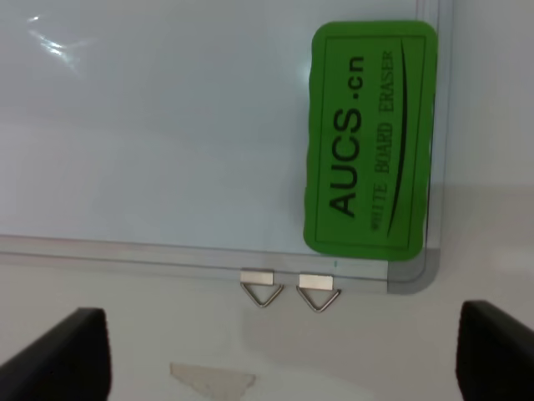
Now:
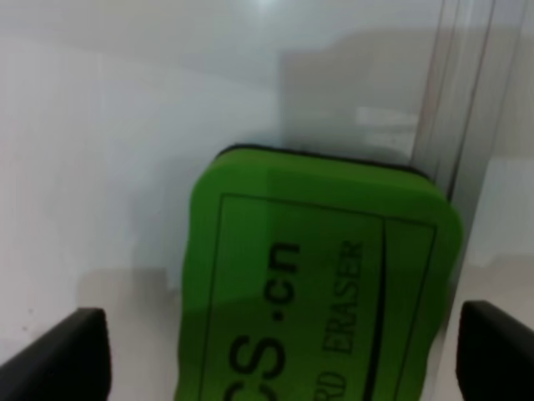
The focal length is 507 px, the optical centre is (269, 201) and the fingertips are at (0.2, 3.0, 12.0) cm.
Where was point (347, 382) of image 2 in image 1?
[392, 127]
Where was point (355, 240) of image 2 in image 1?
[389, 50]
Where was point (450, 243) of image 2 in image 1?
[433, 43]
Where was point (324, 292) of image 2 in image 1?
[377, 79]
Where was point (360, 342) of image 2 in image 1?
[397, 103]
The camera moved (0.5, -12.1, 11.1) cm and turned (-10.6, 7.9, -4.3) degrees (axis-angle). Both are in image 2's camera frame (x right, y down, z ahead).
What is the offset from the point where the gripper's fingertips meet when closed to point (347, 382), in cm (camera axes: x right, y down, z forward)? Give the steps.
Match in image 1: (392, 127)
Lens distortion: small
With the camera's turn undone = (392, 127) rotated by (10.6, -7.9, 4.3) degrees = (332, 38)
Disparity in y = 38 − 382 = -344 px
Pixels from centre = 38 − 201 = -163 px
Depth = (focal length × move down − pixels from centre × move ahead) ÷ disparity = (507 × (-12.1) − (-163) × 11.1) ÷ (-344) = (-6134.7 − (-1809.3)) ÷ (-344) = -4325.4 ÷ (-344) = 12.6 cm
Right of the camera = (x − centre x) × depth ÷ focal length = (347 − 269) × 12.6 ÷ 507 = 1.9 cm
Down from the camera = (y − centre y) × depth ÷ focal length = (382 − 201) × 12.6 ÷ 507 = 4.5 cm
From the fingertips = (right, down, depth) − fingertips = (1.9, 4.5, 12.6) − (0.2, 3.0, 12.0) = (1.7, 1.5, 0.6) cm
Between the fingers? maybe
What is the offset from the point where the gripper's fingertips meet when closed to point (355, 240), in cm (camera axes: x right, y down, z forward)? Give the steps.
Match in image 1: (389, 50)
Lens distortion: small
With the camera's turn undone = (389, 50) rotated by (10.6, -7.9, 4.3) degrees = (338, -46)
Disparity in y = -46 − 240 = -286 px
Pixels from centre = -46 − 201 = -247 px
Depth = (focal length × move down − pixels from centre × move ahead) ÷ disparity = (507 × (-12.1) − (-247) × 11.1) ÷ (-286) = (-6134.7 − (-2741.7)) ÷ (-286) = -3393 ÷ (-286) = 11.9 cm
Right of the camera = (x − centre x) × depth ÷ focal length = (355 − 269) × 11.9 ÷ 507 = 2.0 cm
Down from the camera = (y − centre y) × depth ÷ focal length = (240 − 201) × 11.9 ÷ 507 = 0.9 cm
From the fingertips = (right, down, depth) − fingertips = (2.0, 0.9, 11.9) − (0.2, 3.0, 12.0) = (1.8, -2.1, -0.1) cm
Between the fingers? no
